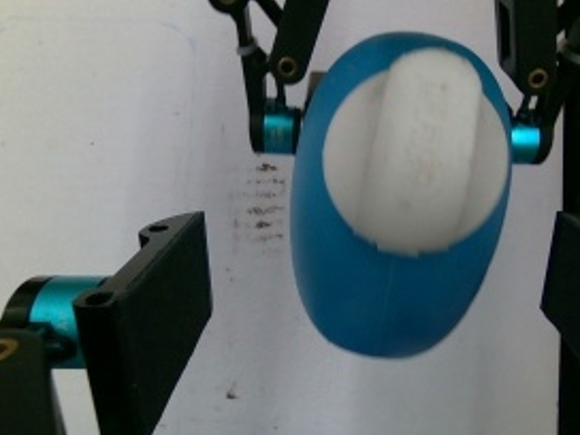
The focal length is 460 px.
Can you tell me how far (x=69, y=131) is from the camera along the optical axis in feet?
1.286

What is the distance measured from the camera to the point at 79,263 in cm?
38.2

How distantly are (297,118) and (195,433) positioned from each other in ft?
1.001

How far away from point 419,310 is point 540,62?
0.243 feet

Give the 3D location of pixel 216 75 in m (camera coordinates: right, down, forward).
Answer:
(-0.058, -0.115, 0.385)

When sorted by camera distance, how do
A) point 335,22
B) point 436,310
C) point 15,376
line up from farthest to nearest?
point 335,22 > point 436,310 > point 15,376

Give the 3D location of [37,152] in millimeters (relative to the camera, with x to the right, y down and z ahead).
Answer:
(-201, -52, 393)

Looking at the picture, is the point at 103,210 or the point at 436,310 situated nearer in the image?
the point at 436,310

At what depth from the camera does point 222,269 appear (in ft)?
1.221

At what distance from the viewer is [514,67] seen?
12.4 cm

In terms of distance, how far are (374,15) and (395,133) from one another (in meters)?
0.326

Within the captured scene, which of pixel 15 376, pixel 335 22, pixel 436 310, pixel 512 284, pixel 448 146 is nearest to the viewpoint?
pixel 15 376

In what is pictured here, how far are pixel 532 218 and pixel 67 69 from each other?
15.54 inches

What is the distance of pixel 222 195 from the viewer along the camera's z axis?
37.7 cm

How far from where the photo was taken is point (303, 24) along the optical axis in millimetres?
122

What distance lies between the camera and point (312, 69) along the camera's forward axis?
0.379m

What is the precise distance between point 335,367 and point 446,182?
294 millimetres

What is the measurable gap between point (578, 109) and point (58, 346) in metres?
0.419

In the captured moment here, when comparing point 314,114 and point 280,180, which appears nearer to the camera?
point 314,114

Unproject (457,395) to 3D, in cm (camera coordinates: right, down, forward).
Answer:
(13.2, 14.0, 34.8)

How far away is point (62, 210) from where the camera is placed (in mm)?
387

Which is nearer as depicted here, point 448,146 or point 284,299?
point 448,146

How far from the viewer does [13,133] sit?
1.299 feet
